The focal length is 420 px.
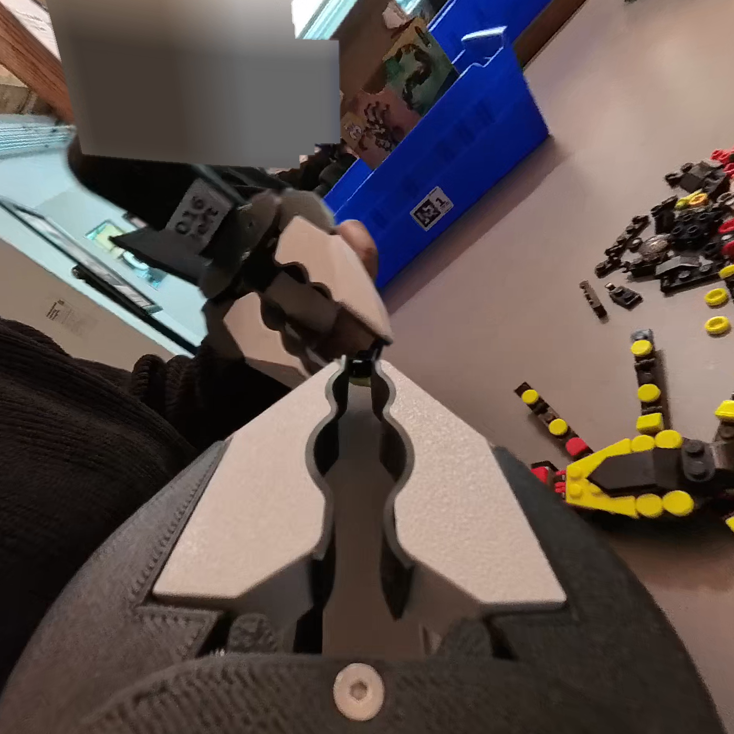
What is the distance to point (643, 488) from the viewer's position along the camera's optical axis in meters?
0.14

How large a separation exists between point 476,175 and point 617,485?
40.0 centimetres

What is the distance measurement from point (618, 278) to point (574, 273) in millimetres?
36

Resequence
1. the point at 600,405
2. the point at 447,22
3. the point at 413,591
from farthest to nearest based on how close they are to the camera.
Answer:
1. the point at 447,22
2. the point at 600,405
3. the point at 413,591

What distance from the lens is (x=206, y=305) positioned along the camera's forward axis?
10.03 inches

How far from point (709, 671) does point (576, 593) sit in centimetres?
10.3

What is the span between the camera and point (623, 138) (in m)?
0.34

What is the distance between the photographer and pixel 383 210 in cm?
48.1

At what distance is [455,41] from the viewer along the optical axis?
2.289 ft

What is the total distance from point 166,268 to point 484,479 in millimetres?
1222

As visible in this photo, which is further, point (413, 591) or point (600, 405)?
point (600, 405)

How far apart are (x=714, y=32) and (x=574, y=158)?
116 mm

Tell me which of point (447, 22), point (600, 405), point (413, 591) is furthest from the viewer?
point (447, 22)

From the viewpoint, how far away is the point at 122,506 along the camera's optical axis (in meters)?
0.26

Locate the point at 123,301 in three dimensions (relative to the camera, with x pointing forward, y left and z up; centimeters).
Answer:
(87.2, 49.9, 12.8)

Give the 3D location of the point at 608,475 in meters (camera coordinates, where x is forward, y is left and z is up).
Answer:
(0.153, -0.089, -0.041)

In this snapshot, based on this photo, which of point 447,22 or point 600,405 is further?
point 447,22

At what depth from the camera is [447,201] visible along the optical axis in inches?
18.93

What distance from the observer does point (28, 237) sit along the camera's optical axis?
3.81 metres

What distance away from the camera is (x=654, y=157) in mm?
296

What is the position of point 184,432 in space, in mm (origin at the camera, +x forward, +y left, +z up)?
(406, 178, -66)

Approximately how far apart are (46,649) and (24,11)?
228.0cm
